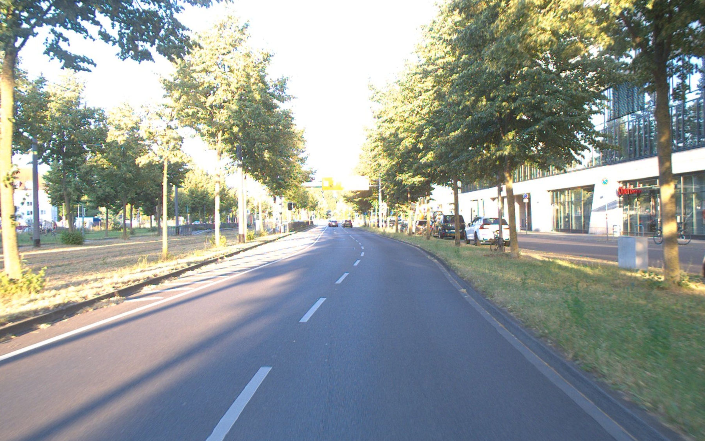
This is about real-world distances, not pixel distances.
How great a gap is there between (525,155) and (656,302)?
464 inches

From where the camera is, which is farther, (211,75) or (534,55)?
(211,75)

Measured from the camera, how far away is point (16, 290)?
11076 mm

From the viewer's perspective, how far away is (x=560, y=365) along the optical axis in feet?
21.1

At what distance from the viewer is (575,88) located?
19392mm

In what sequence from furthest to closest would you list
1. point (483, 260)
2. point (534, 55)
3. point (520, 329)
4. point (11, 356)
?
point (483, 260) → point (534, 55) → point (520, 329) → point (11, 356)

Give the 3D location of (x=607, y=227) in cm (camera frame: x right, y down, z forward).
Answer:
(1797, 46, 4406)

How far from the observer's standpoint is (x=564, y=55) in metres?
10.2

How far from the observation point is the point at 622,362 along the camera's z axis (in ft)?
18.3

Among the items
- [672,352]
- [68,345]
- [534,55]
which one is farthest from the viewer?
[534,55]

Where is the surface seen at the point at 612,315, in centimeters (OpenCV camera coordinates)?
(328, 114, 790)

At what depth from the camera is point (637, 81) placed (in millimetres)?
13703

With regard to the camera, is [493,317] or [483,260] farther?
[483,260]

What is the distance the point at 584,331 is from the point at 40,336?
6.61 m

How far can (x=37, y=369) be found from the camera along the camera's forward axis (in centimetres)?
622

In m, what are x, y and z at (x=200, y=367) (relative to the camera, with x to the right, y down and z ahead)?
(-1.54, 1.42, 6.39)

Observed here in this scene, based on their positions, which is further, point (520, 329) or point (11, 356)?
point (520, 329)

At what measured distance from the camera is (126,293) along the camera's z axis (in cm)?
1253

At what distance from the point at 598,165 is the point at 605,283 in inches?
1451

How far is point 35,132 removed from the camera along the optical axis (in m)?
31.7

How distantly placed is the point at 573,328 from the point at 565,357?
2.21 ft

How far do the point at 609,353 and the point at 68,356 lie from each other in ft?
18.5

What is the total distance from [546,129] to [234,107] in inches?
616
